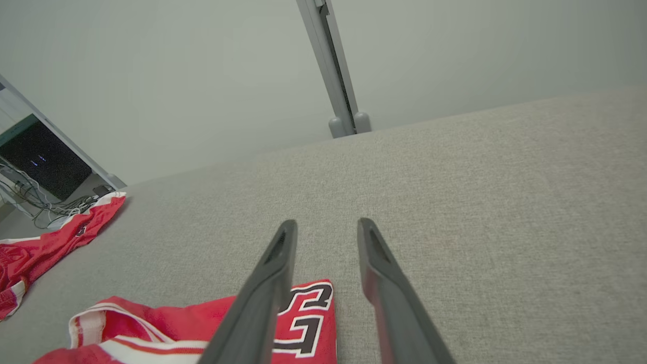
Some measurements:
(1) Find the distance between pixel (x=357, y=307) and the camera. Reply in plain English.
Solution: In this image, the depth of pixel (x=357, y=307) is roughly 17.9cm.
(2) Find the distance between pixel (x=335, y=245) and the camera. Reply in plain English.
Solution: In this image, the depth of pixel (x=335, y=245) is roughly 22.5cm.
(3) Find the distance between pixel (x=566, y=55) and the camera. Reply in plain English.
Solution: In this image, the depth of pixel (x=566, y=55) is roughly 52.0cm.
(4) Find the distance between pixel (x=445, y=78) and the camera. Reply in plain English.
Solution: In this image, the depth of pixel (x=445, y=78) is roughly 59.5cm.
